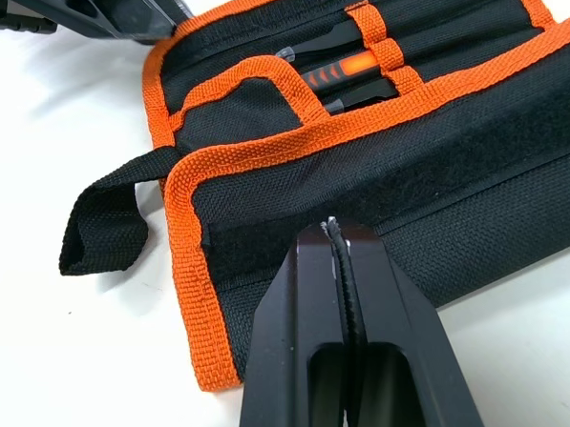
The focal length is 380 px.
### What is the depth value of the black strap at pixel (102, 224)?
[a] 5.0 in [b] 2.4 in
a

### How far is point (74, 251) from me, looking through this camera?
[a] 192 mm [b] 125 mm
b

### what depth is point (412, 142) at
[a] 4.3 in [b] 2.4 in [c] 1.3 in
a

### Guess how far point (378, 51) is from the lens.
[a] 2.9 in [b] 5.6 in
b

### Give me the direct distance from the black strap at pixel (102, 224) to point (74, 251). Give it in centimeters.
1.2 cm.

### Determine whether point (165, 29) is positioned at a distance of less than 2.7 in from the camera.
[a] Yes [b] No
b

